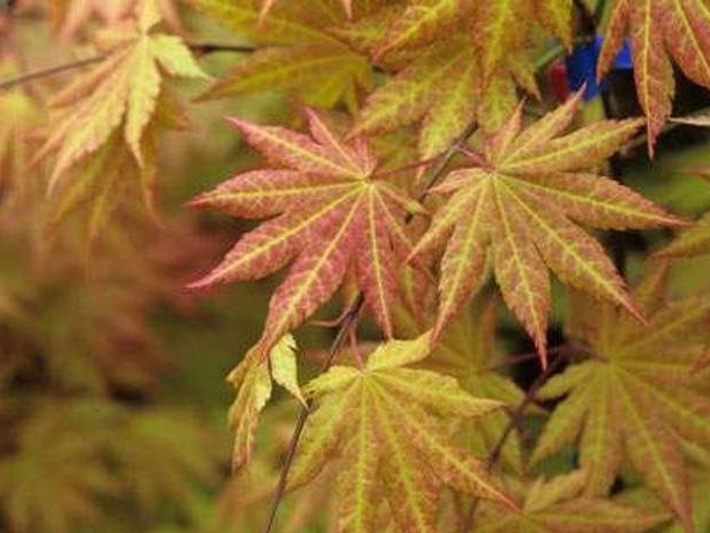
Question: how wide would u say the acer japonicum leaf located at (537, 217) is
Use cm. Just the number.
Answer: 6.5

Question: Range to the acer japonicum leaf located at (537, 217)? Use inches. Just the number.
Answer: 20.1

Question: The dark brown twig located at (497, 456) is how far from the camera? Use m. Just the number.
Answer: 0.572

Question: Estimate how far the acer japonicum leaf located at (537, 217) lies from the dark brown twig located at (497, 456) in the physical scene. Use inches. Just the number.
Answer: 3.3

